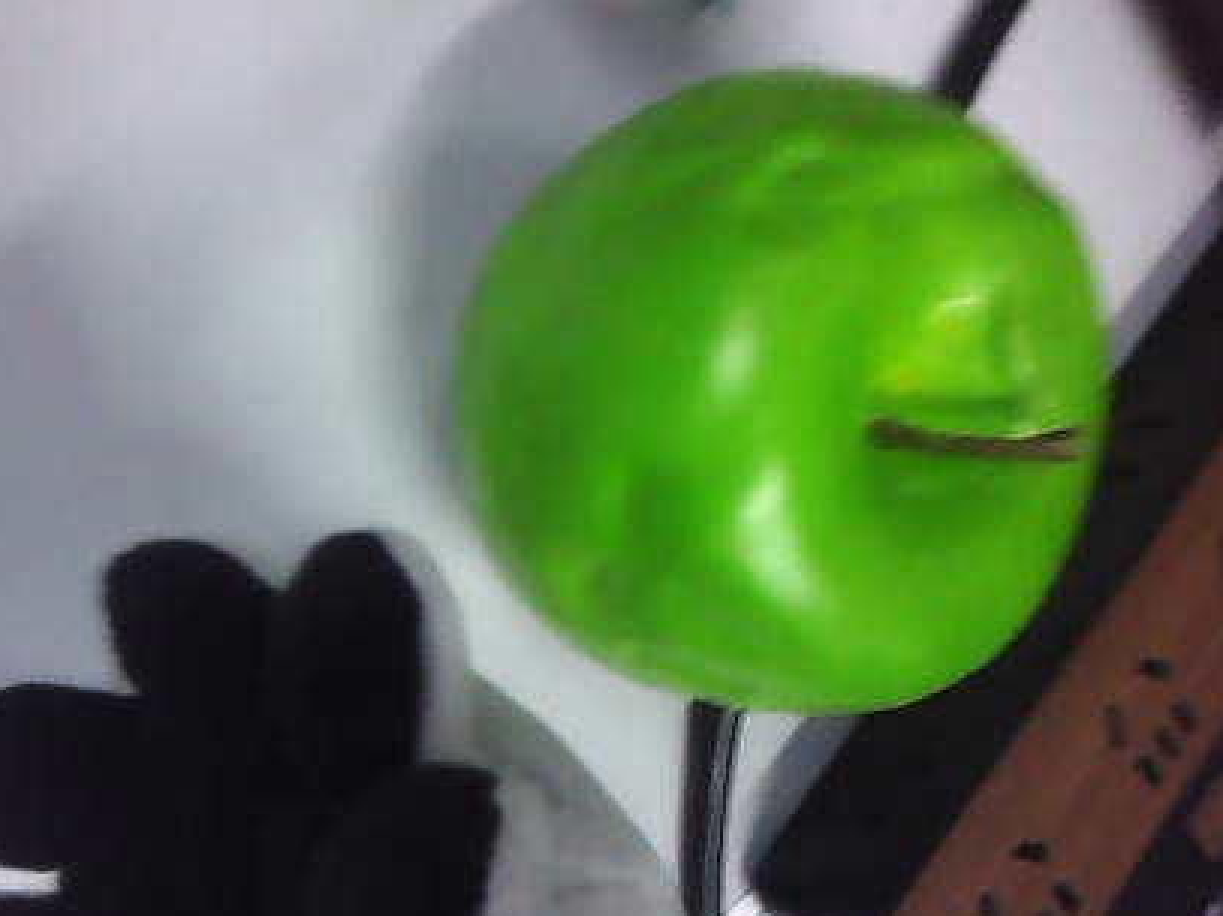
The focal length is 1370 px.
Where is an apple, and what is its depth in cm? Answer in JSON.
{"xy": [781, 351], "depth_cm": 14.4}
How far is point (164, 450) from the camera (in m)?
0.178
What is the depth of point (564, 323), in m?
0.156
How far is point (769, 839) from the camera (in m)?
0.256
